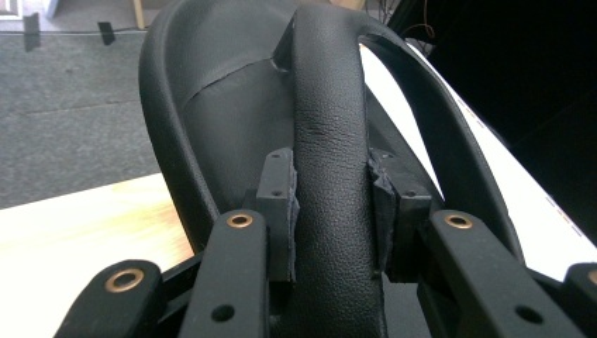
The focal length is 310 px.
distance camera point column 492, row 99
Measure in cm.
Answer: 102 centimeters
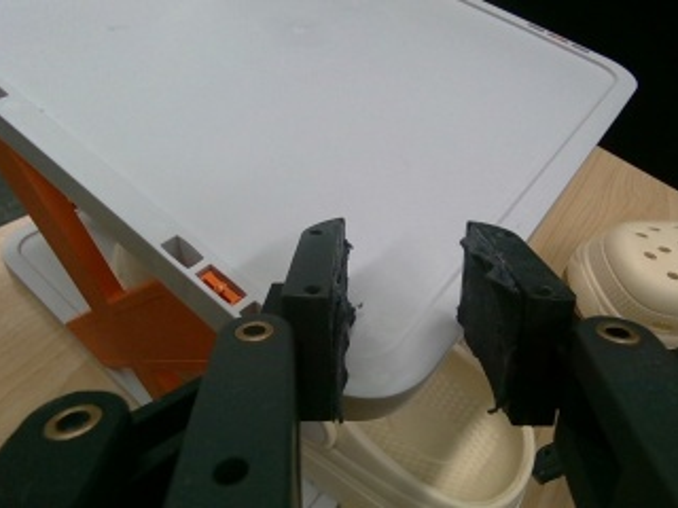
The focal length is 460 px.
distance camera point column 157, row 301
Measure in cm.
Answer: 14 centimeters
